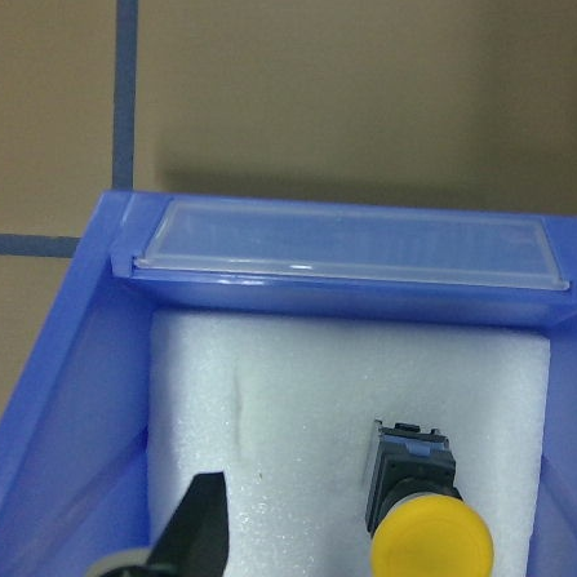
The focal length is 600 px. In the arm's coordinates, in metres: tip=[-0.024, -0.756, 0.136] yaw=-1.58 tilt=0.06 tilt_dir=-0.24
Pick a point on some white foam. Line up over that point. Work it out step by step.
White foam: at (329, 385)
Where the gripper would land: (386, 391)
Error right in the image ≈ -0.024 m
Error up in the image ≈ 0.003 m
Image right, in the arm's axes = (cos(yaw), sin(yaw)) = (cos(-1.58), sin(-1.58)) = (-0.009, -1.000)
Image up, in the arm's axes = (-sin(yaw), cos(yaw)) = (1.000, -0.009)
Move = error right * image right + error up * image up = -0.024 * (-0.009, -1.000) + 0.003 * (1.000, -0.009) = (0.003, 0.024) m
Target = tip + move = (-0.024, -0.756) + (0.003, 0.024) = (-0.021, -0.732) m
Distance to move = sqrt(0.003^2 + 0.024^2) = 0.024 m
Lined up to begin with (within 0.02 m)? 0.024 >= 0.02, so no
